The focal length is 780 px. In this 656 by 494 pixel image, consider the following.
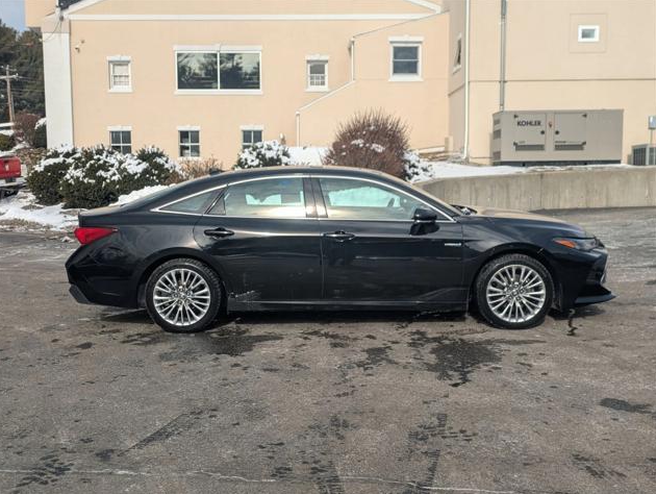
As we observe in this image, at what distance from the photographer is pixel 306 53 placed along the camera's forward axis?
31791mm

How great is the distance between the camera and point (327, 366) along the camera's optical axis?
598cm

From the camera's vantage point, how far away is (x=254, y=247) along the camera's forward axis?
22.9 feet

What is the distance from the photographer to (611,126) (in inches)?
963

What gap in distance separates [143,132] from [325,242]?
26.2m

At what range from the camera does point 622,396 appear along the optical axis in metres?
5.23

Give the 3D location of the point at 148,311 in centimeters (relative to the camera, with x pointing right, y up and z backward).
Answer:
(-165, -59, -713)

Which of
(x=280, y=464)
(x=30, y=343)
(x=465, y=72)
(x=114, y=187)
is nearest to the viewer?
(x=280, y=464)

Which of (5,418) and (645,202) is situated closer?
(5,418)

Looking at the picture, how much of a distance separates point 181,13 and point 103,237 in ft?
86.2

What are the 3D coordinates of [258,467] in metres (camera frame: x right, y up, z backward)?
(-0.37, -1.17, -4.13)

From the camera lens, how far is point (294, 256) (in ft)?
22.9

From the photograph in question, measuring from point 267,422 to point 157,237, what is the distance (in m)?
2.79

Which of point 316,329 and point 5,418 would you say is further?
point 316,329

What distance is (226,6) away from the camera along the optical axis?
1234 inches

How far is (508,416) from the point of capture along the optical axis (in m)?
4.85

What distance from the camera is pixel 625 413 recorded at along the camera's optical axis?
16.1 ft

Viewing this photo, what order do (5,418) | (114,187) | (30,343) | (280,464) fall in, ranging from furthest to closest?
(114,187) > (30,343) > (5,418) > (280,464)

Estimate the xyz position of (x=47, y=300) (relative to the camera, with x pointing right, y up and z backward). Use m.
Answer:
(-3.15, -0.60, -8.72)

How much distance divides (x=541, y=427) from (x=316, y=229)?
298 centimetres

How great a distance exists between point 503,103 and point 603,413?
23475 millimetres

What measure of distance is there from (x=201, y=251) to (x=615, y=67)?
2424cm

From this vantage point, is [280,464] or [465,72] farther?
[465,72]
